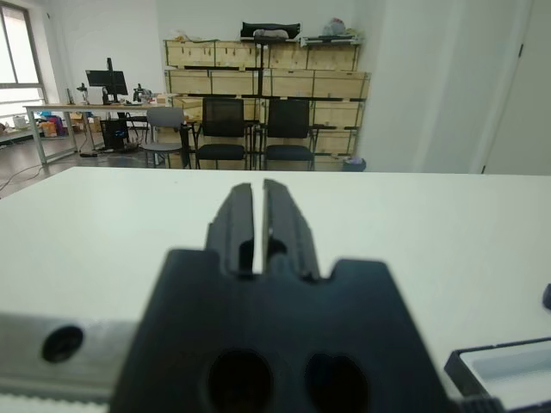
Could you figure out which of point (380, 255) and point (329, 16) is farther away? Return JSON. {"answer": "point (329, 16)"}
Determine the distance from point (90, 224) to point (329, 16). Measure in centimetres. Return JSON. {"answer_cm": 365.1}
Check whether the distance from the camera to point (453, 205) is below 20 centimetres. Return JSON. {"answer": false}
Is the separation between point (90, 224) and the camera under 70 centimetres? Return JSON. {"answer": true}
